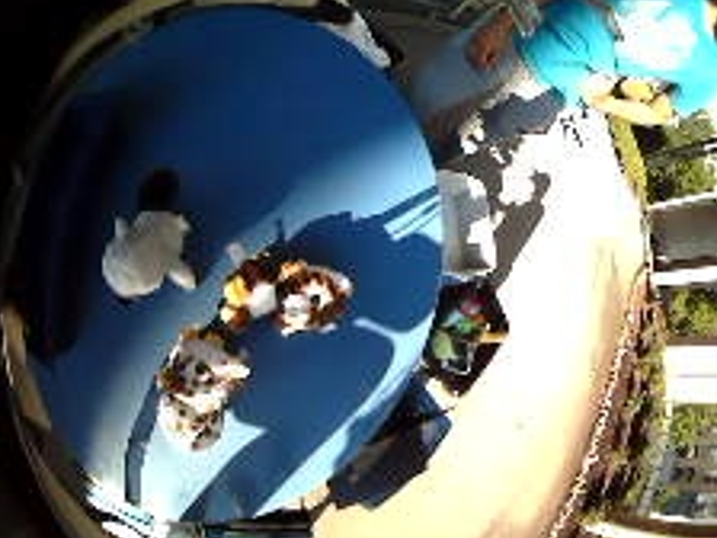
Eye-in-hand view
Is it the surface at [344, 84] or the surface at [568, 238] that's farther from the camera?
the surface at [568, 238]
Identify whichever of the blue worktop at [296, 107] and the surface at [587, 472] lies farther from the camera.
the surface at [587, 472]
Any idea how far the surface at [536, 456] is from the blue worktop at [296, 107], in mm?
3161 millimetres
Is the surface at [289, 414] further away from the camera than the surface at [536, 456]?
nope
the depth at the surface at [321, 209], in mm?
419 millimetres
